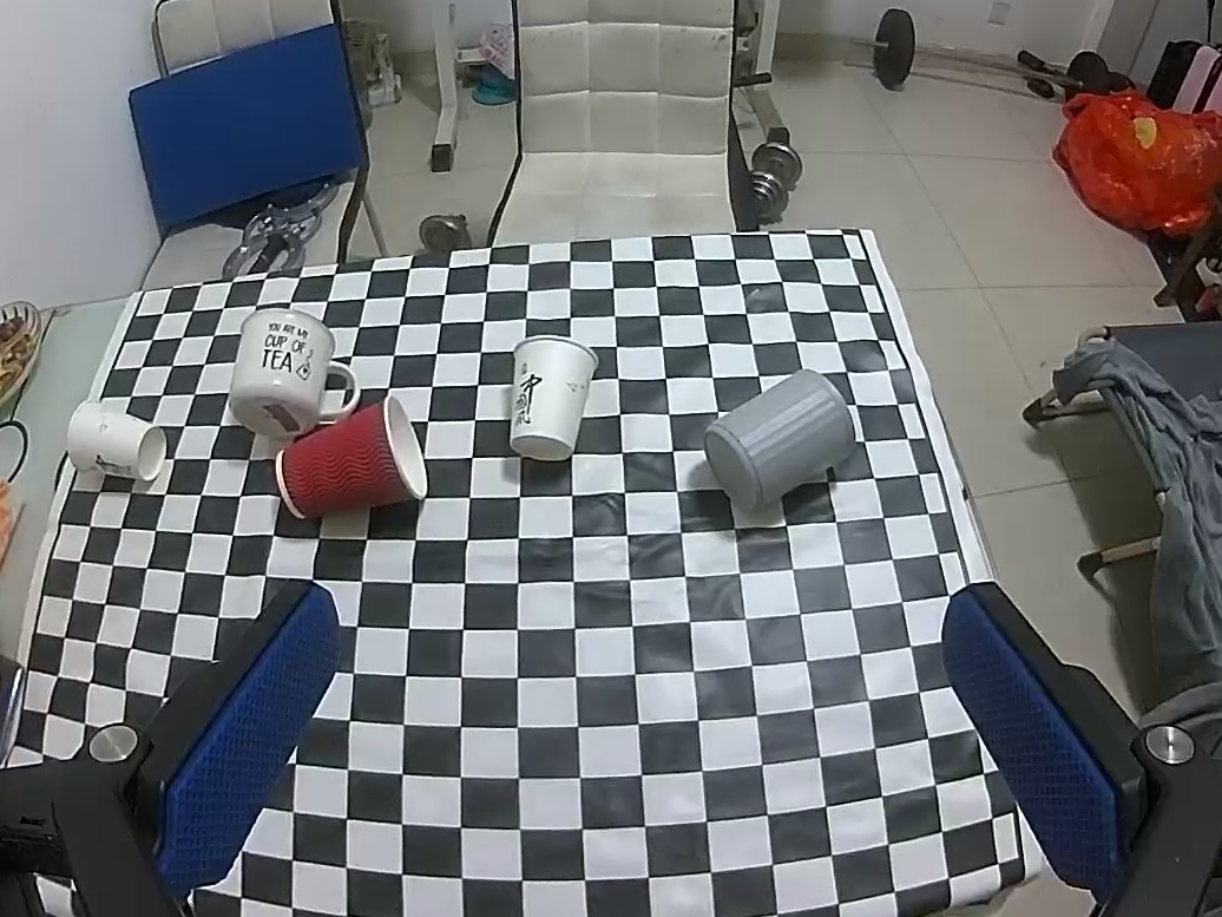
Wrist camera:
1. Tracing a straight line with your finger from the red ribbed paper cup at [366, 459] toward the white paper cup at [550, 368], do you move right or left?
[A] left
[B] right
[B]
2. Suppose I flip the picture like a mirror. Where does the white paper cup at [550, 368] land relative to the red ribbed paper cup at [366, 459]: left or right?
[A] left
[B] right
[A]
